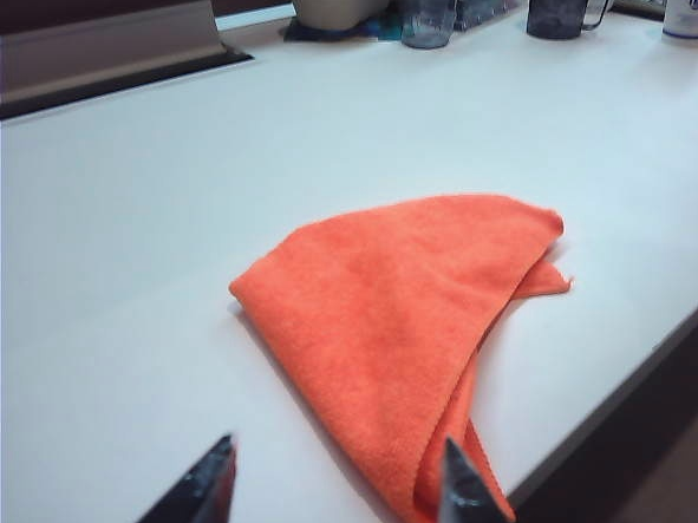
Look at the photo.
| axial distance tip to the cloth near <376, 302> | 167 millimetres. |
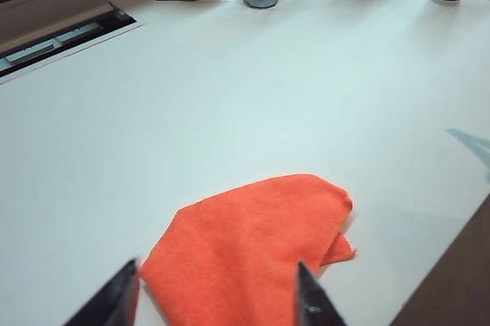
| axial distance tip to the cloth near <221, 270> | 176 millimetres. |
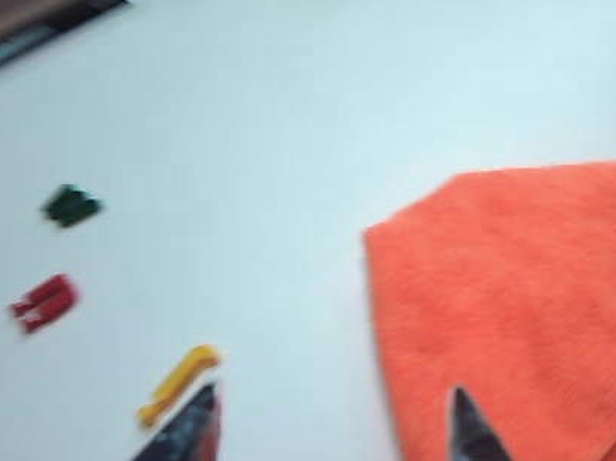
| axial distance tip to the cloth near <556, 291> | 174 millimetres. |
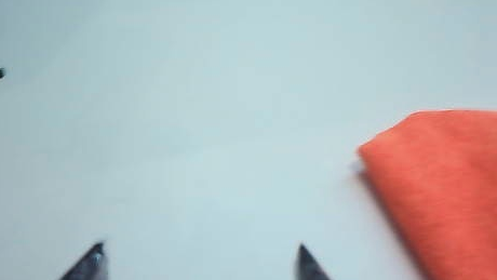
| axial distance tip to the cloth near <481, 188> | 153 millimetres. |
